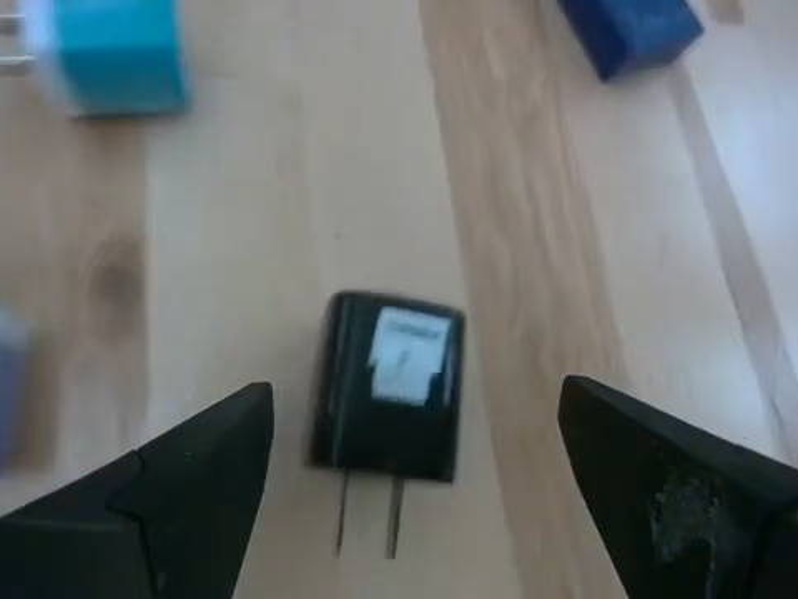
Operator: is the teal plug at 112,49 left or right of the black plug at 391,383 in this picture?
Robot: Left
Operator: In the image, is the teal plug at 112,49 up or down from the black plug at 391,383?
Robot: Up
